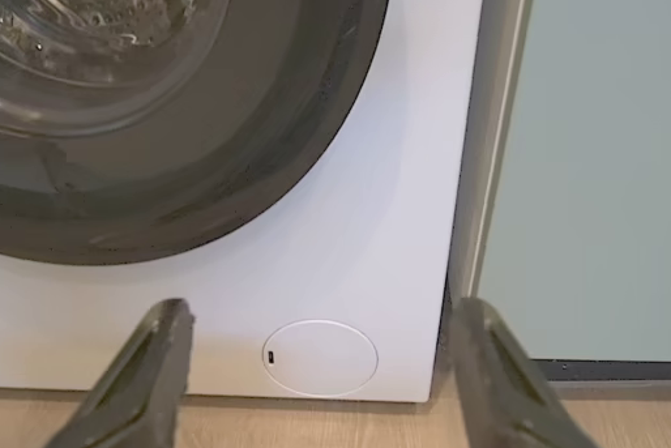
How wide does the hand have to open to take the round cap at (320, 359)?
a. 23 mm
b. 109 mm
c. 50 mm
b. 109 mm
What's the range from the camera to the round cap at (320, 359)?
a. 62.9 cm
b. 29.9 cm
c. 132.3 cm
a. 62.9 cm
